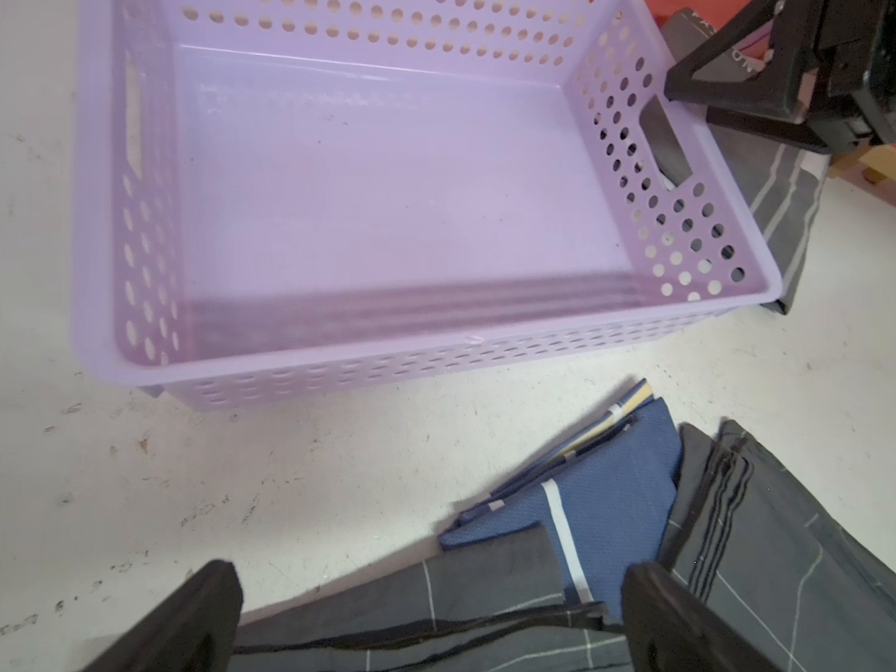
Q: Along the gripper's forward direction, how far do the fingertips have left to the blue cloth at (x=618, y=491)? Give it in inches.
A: 4.8 inches
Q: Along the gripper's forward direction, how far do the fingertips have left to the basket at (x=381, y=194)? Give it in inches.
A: 9.0 inches
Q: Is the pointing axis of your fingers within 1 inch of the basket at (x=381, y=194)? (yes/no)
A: No
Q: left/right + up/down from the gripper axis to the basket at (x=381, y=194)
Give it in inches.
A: 1.2 inches to the left, 2.2 inches up
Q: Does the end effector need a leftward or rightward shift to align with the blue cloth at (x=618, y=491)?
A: Right
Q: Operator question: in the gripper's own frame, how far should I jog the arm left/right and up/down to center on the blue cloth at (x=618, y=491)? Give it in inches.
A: 4.5 inches to the right, 3.5 inches down
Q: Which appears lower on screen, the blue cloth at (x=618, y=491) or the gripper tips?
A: The gripper tips
